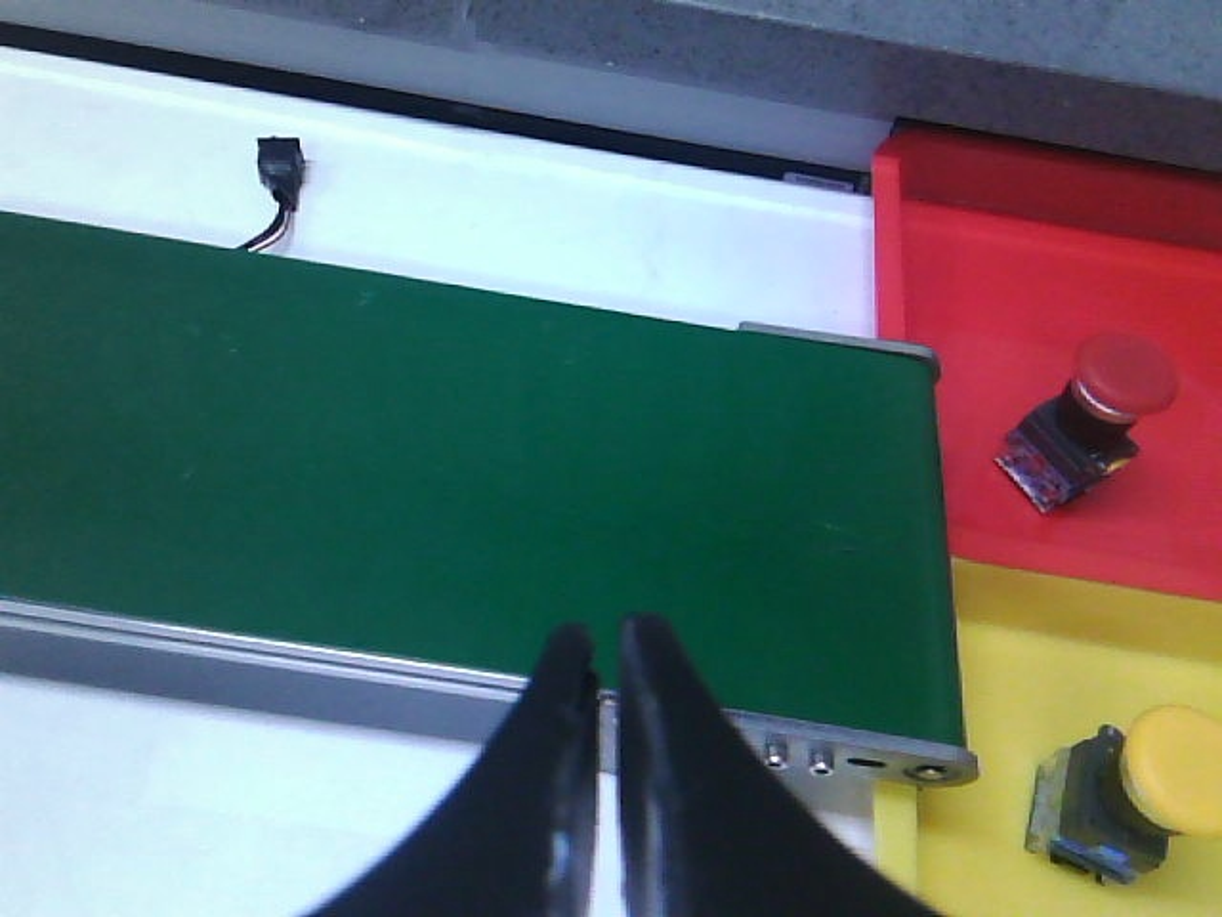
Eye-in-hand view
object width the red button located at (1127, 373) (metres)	0.038
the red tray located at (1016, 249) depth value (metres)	0.501
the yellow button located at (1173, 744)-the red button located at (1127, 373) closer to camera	yellow button
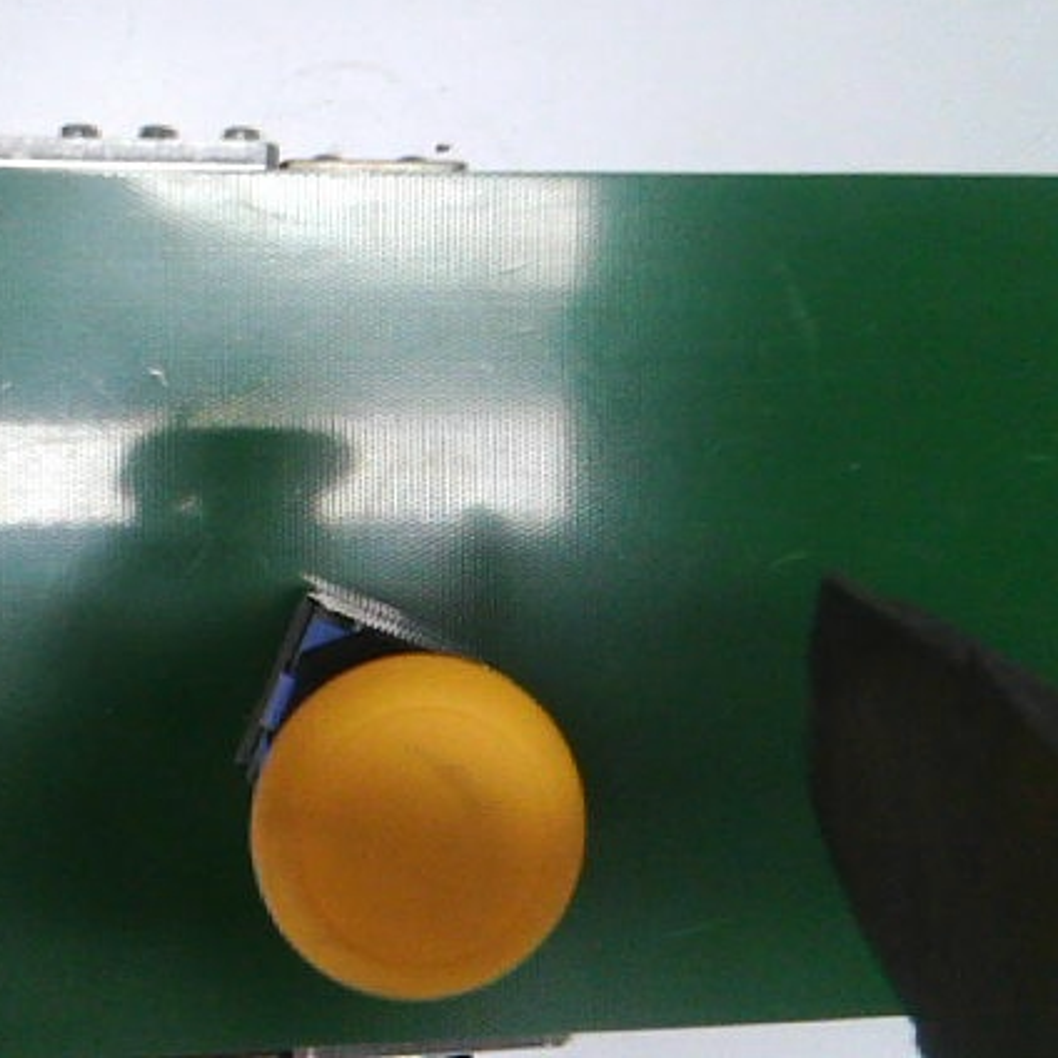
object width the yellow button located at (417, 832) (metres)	0.038
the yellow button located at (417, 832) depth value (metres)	0.133
